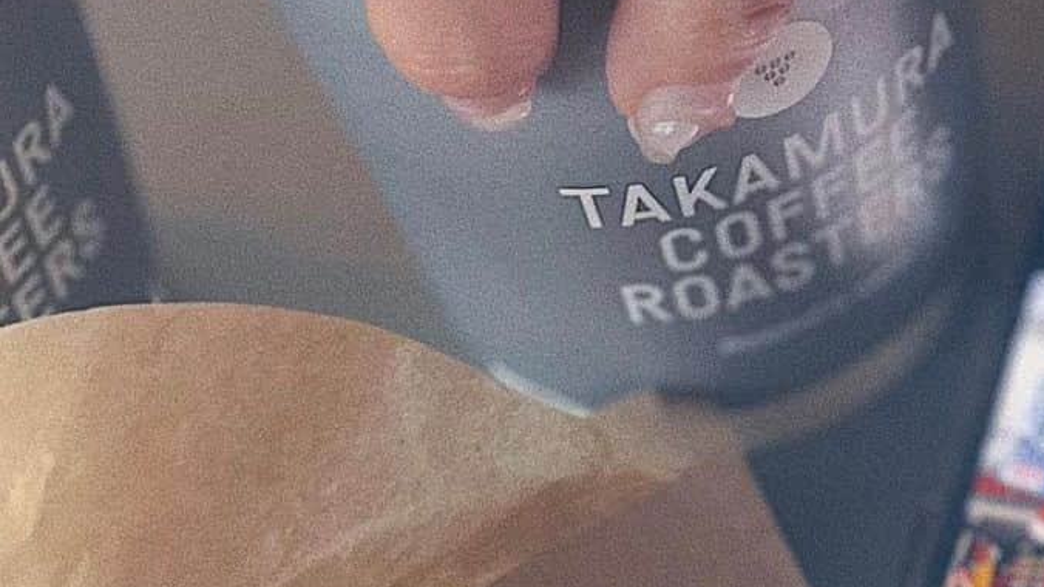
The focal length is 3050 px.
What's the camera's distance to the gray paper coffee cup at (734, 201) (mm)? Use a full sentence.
Relative to the camera, the gray paper coffee cup at (734, 201) sits at a depth of 346 millimeters.
